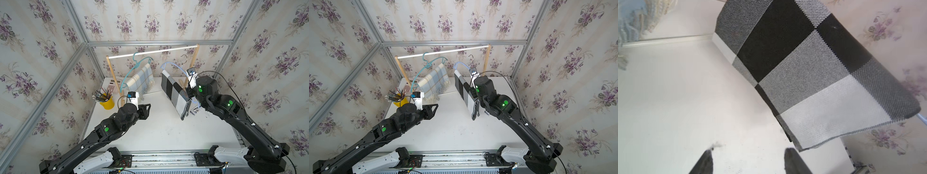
The left/right displacement of the checked scarf at column 797, row 44 relative to the tool tip is 0.067 meters right.
The camera is separated from the checked scarf at column 797, row 44 by 0.230 meters.
In the gripper's camera frame, the direction toward the checked scarf at column 797, row 44 is up.
